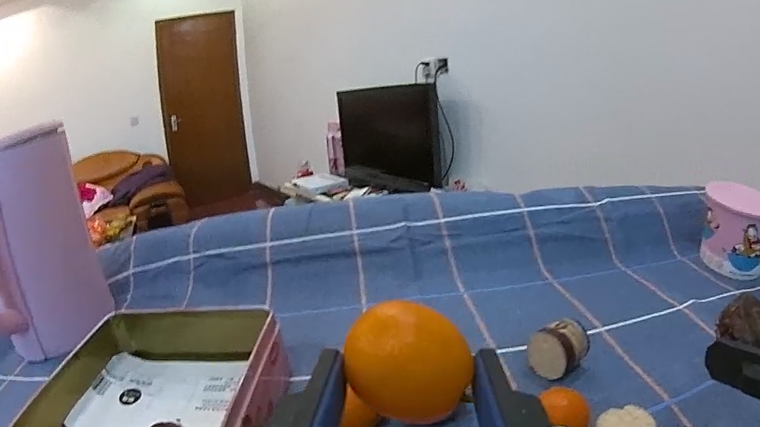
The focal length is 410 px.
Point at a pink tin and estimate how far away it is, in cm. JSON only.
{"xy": [741, 214], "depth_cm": 30.9}
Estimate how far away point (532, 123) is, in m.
1.348
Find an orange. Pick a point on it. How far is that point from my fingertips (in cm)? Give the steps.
Where the fingertips would meet: pixel (407, 363), depth ≈ 13.1 cm
Orange: pixel (406, 356), depth ≈ 10.5 cm
Ahead = object depth − fingertip depth = 10.5 − 13.1 = -2.6 cm
Right of the fingertips ≈ 0.0 cm
Down from the fingertips ≈ -0.9 cm
Straight-line distance = √(ahead² + right² + down²) = √((-2.6)² + 0.0² + (-0.9)²) = 2.8 cm
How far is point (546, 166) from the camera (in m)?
1.360
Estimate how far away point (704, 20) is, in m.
0.735
